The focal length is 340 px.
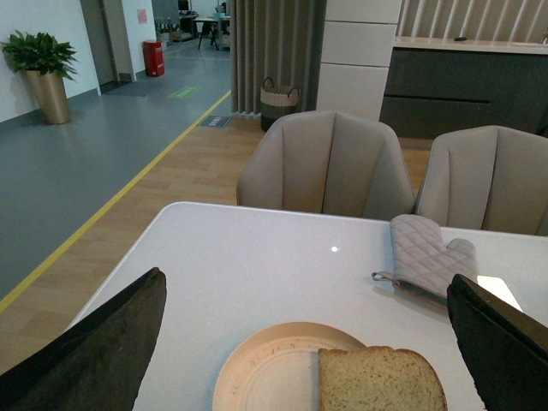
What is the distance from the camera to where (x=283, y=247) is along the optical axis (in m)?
0.69

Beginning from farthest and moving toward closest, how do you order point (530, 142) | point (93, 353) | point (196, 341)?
point (530, 142), point (196, 341), point (93, 353)

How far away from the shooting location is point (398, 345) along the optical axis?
1.635 ft

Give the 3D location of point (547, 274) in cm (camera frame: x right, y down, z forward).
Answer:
(51.6, 12.1, 63.7)

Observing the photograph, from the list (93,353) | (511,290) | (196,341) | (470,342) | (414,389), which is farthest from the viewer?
(511,290)

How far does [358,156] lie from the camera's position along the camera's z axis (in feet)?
3.02

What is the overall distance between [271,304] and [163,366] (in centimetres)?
18.6

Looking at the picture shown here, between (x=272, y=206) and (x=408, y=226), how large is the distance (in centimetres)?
36.8

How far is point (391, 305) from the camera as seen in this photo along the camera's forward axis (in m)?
0.56

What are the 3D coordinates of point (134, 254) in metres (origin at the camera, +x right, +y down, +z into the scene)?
(-0.270, 0.087, 0.664)

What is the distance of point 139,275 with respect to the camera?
24.16 inches

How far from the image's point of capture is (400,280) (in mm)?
577

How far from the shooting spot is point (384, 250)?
0.69m

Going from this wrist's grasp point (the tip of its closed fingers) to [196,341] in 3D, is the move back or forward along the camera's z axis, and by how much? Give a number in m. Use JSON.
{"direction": "forward", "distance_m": 0.398}

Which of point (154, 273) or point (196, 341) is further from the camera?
point (196, 341)

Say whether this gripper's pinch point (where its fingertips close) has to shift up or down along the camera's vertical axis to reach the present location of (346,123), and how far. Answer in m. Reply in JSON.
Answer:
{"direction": "up", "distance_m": 0.251}

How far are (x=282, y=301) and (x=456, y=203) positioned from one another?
592 millimetres

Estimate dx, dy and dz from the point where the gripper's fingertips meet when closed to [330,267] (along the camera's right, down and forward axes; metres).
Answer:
(0.099, 0.086, 0.541)

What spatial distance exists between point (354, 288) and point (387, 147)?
44.9 centimetres

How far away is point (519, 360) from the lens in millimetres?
74

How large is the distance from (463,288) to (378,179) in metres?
0.86

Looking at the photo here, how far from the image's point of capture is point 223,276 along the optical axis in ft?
2.03

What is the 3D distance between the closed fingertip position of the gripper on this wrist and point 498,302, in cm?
5.0

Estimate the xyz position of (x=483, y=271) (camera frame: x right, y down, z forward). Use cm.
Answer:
(39.5, 11.6, 63.9)

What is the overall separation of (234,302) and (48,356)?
0.52 m

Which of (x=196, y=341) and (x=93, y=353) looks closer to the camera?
(x=93, y=353)

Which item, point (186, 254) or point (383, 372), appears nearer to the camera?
point (383, 372)
